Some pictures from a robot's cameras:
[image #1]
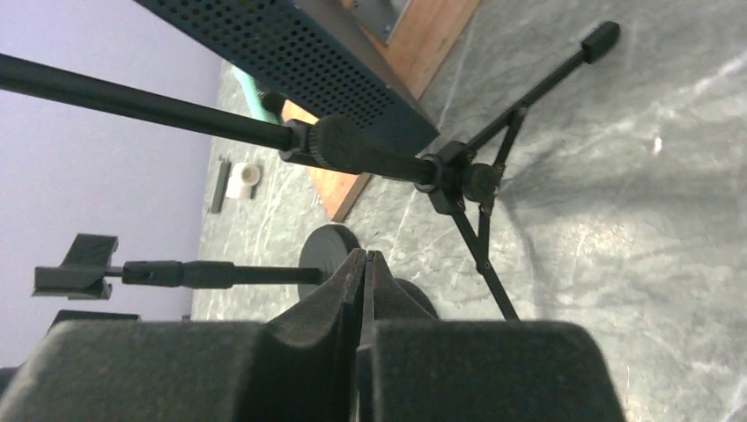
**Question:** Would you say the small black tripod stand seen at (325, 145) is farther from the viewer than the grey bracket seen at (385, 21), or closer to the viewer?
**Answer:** Closer.

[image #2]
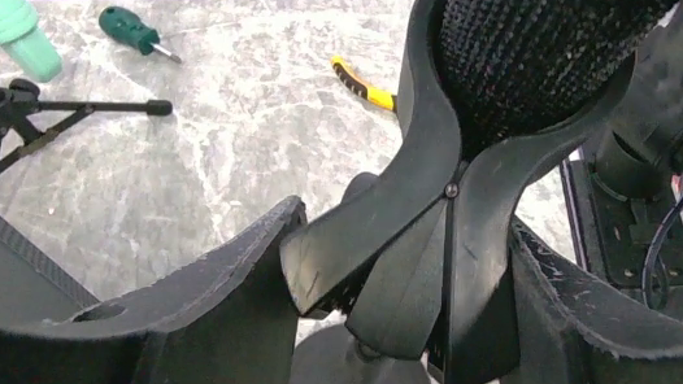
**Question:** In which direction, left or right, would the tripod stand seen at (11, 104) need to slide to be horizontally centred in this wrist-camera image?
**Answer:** Right.

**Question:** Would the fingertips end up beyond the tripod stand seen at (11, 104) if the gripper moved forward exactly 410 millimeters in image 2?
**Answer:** Yes.

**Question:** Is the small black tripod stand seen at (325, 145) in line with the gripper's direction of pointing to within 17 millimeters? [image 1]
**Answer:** No.

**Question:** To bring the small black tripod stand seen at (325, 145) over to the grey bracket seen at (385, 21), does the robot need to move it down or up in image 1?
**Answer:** Up.

